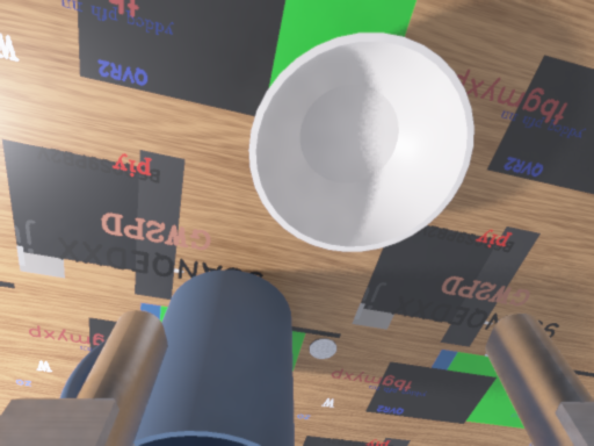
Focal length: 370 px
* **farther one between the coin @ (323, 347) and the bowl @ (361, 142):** coin
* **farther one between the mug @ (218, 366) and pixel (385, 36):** mug @ (218, 366)
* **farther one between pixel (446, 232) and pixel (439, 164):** pixel (446, 232)
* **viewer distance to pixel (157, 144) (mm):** 201
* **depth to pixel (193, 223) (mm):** 225
